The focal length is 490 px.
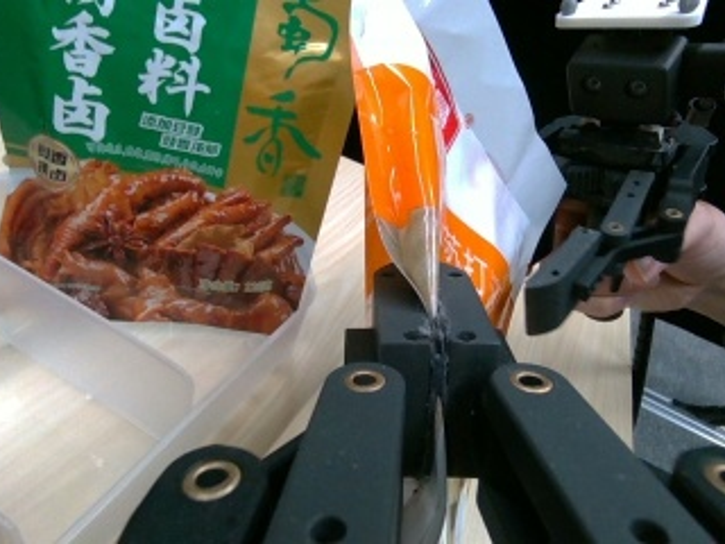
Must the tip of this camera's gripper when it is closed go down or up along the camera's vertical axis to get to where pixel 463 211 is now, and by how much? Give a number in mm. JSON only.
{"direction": "up", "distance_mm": 26}

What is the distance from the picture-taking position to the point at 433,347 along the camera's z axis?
0.084 meters

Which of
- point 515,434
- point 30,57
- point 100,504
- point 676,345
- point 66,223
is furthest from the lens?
point 676,345

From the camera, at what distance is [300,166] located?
26.3 centimetres

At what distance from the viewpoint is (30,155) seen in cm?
22.5

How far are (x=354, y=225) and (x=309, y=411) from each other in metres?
0.217

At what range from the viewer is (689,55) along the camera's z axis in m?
0.204

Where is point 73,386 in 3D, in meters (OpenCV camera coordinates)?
(-0.151, 0.060, 0.259)

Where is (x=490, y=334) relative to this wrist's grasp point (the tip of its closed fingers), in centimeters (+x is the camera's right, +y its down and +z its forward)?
(1.0, 0.3, -2.9)

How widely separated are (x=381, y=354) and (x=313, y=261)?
32.3cm

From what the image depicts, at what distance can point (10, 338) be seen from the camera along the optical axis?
0.868ft

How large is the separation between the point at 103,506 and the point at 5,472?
8.1 cm

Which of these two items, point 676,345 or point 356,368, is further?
point 676,345

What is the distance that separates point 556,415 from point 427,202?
0.160 feet

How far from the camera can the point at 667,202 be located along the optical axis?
0.638ft

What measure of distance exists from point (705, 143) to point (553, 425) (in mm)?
205

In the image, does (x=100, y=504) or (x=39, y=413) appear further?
(x=39, y=413)

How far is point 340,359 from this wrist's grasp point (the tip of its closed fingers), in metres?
0.215

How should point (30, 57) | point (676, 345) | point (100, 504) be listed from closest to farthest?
point (100, 504)
point (30, 57)
point (676, 345)

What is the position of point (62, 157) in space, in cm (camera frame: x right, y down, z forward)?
(-13.7, -5.2, 22.7)

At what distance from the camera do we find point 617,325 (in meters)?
0.431

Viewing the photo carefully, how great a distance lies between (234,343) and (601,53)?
25.3 cm

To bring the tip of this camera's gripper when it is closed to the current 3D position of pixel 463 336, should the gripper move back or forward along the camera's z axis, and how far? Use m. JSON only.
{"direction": "back", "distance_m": 0.029}

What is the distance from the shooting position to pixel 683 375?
4.562 feet

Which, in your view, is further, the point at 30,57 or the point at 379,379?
the point at 30,57

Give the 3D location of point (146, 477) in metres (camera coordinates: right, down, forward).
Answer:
(-0.087, 0.083, 0.200)

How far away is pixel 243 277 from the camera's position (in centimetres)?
28.6
